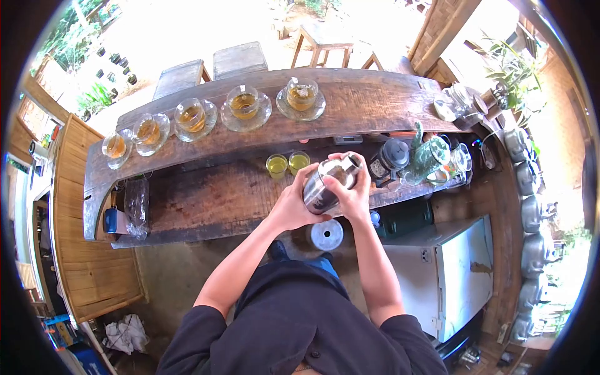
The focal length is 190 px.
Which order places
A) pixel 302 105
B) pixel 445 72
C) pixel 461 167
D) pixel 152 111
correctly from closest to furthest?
pixel 302 105 → pixel 461 167 → pixel 152 111 → pixel 445 72

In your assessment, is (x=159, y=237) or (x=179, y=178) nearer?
(x=159, y=237)

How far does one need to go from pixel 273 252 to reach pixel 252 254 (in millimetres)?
1011

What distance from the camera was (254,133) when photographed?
48.9 centimetres

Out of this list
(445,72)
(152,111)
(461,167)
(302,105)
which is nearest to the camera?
(302,105)

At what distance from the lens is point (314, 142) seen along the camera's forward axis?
0.661 m

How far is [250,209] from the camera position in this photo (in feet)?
1.903

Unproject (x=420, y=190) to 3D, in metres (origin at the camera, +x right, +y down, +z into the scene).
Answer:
(0.467, 0.022, 0.672)

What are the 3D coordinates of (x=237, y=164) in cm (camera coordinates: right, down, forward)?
(-22.1, -7.1, 62.0)

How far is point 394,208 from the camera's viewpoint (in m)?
1.222

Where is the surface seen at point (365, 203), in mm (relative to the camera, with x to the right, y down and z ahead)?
(118, 34, 354)

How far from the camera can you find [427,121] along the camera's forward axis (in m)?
0.586

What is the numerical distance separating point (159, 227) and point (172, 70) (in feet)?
3.250

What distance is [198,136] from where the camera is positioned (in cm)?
46.8

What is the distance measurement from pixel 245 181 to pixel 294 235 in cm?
90.2

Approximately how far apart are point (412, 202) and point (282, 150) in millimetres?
1098

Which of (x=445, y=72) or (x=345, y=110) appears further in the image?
(x=445, y=72)

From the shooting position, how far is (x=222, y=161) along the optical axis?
0.621 m

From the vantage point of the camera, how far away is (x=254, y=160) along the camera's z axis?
63.9cm

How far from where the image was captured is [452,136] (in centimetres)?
69.7

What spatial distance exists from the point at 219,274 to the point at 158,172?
19.74 inches

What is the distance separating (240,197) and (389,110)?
0.561 m
